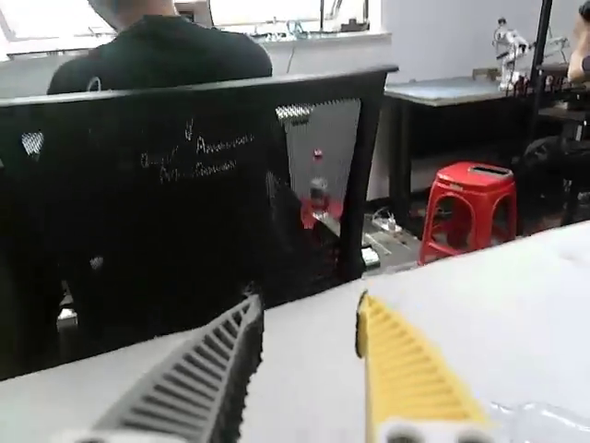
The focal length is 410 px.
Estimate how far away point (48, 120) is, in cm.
42.8
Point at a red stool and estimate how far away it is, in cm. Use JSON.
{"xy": [470, 208], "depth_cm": 158.9}
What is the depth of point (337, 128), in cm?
53.6
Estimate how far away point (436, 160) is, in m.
2.07
